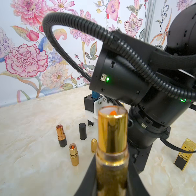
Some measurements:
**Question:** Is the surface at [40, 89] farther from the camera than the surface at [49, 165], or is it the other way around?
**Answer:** the surface at [40, 89]

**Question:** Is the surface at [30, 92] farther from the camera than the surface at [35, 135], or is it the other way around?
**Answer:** the surface at [30, 92]

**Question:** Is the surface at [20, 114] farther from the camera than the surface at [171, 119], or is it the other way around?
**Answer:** the surface at [20, 114]

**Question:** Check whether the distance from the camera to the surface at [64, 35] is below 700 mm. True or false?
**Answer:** true

